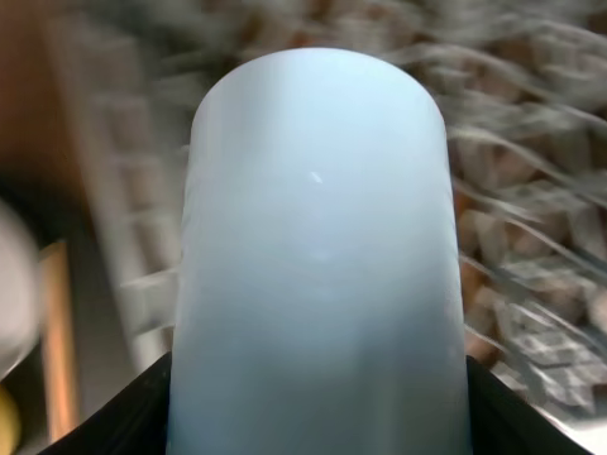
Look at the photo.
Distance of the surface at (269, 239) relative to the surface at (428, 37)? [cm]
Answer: 25.3
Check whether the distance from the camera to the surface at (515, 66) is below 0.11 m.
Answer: no
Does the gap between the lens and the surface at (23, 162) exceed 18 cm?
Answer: yes
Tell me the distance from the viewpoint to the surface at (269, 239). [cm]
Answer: 7.3
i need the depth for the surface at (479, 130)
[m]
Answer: 0.266
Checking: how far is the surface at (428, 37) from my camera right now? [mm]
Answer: 271
